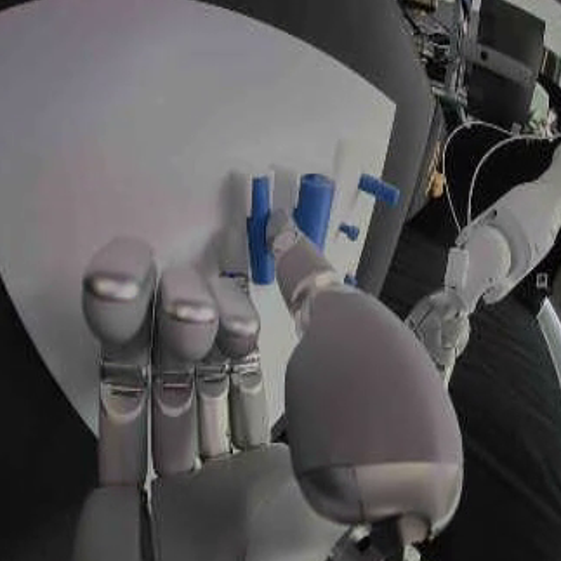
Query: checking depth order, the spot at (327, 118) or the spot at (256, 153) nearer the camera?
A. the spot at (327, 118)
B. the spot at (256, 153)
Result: B
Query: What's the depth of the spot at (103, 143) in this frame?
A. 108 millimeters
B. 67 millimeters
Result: B
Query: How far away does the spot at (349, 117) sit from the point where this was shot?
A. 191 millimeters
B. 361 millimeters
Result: A
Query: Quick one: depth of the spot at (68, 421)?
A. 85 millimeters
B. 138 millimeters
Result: A
